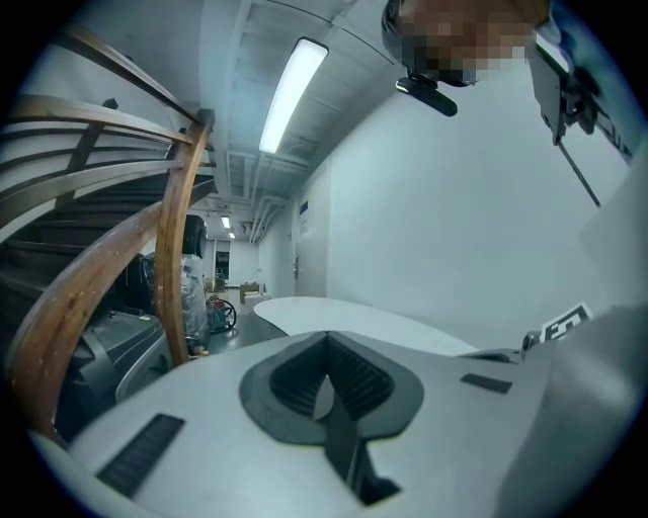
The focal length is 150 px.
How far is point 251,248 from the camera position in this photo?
453.9 cm

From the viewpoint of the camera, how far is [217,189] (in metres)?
2.199

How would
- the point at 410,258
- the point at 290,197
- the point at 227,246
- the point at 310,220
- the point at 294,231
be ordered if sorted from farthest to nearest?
1. the point at 227,246
2. the point at 290,197
3. the point at 294,231
4. the point at 310,220
5. the point at 410,258

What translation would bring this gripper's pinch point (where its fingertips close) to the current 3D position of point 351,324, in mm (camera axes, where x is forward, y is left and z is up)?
(490, -104, -223)

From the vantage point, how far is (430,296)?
21.91 inches

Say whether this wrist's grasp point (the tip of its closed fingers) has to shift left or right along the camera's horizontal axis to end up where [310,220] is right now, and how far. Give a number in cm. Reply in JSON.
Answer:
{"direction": "left", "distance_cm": 17.3}

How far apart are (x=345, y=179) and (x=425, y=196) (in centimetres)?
70.2

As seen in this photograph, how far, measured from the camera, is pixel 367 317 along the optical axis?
684 millimetres

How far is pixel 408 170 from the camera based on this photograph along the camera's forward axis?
657 mm

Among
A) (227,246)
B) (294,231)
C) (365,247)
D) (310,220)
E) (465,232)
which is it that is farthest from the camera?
(227,246)

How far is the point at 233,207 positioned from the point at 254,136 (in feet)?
7.215

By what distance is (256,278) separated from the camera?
4.667 metres

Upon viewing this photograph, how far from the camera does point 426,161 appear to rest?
566mm

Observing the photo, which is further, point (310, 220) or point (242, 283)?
point (242, 283)

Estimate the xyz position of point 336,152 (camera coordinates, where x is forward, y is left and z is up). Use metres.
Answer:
(1.258, -0.110, 0.991)

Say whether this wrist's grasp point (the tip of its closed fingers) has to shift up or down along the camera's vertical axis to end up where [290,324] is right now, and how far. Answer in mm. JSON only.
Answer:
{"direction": "down", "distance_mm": 219}

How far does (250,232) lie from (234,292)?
2246mm

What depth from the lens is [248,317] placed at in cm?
278.0

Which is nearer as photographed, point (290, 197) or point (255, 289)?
point (290, 197)

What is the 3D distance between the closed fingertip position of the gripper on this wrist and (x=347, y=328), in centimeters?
50.7

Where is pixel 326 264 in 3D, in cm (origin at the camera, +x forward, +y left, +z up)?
(131.4, -1.4, -5.7)

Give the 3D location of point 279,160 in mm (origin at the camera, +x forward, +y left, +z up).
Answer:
(1678, 561, 1224)

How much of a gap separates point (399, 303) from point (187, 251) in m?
2.489

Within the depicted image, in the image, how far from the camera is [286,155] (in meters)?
1.527

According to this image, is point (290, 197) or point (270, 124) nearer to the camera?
point (270, 124)

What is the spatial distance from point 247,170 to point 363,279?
2.056 metres

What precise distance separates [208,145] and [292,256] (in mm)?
1765
